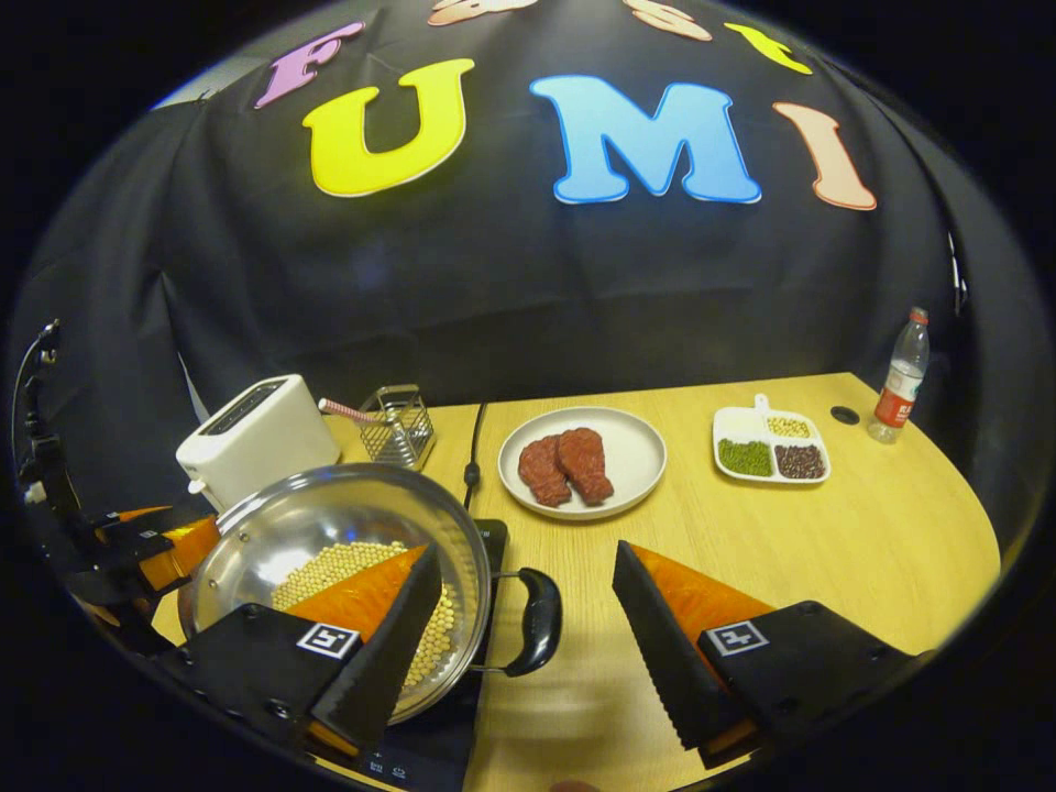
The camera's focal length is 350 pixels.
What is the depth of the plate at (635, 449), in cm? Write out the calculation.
Real size ~ 20.3 cm
Opposite edges: (498, 463), (664, 463)
Size in pixels = 664 - 498 = 166 px
Distance = focal length * real size / size in pixels = 350 * 20.3 / 166 = 42.8 cm
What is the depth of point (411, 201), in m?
0.456
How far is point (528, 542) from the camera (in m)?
0.341
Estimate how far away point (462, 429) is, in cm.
54.8
